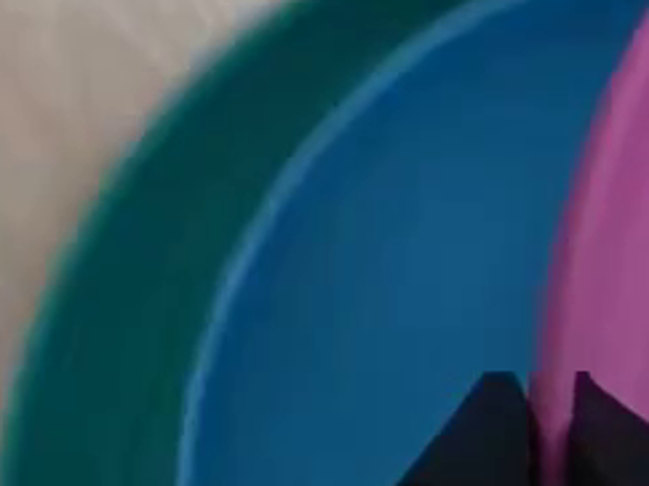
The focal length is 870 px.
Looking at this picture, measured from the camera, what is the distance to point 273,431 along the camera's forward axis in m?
0.19

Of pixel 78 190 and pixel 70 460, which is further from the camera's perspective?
pixel 78 190

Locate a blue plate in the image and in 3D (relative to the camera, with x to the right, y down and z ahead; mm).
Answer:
[348,295], at (6, 12, 197)

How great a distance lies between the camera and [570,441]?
0.275ft

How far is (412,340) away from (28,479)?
8.5cm

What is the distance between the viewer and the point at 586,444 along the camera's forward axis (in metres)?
0.08

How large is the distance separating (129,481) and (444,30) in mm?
111

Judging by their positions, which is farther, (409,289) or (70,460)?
(409,289)

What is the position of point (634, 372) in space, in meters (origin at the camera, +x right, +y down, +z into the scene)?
(0.042, 0.018, 0.113)

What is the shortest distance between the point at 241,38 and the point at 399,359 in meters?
0.08

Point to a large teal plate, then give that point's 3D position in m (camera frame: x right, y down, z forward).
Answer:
[94, 351], at (-0.043, 0.021, 0.173)

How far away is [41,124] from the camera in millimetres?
204

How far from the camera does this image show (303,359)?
7.68 inches

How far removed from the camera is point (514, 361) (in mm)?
205

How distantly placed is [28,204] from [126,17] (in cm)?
4.7

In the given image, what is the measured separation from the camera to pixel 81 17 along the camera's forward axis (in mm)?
203

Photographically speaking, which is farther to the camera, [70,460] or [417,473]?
[70,460]

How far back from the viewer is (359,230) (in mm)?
196

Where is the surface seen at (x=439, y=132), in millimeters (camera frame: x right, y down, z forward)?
(27, -25, 195)
